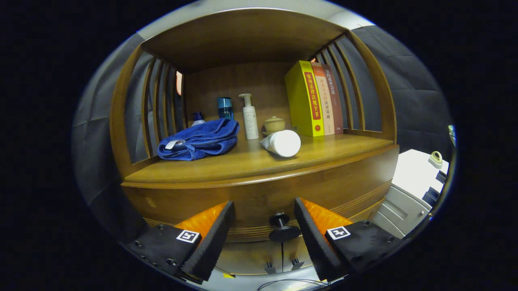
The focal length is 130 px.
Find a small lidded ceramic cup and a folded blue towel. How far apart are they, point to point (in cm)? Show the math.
Small lidded ceramic cup: at (274, 123), depth ≈ 41.6 cm
Folded blue towel: at (200, 139), depth ≈ 24.3 cm
Difference across the image ≈ 17.8 cm
Depth difference = 41.6 - 24.3 = 17.3 cm
Total distance = √(difference across the image² + depth difference²) = √(17.8² + 17.3²) = 24.8 cm
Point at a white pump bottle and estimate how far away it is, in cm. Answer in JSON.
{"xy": [249, 117], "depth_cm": 43.8}
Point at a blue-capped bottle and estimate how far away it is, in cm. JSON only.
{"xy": [225, 107], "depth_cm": 41.4}
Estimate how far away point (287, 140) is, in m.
0.164
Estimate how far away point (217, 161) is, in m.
0.200
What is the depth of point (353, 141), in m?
0.218
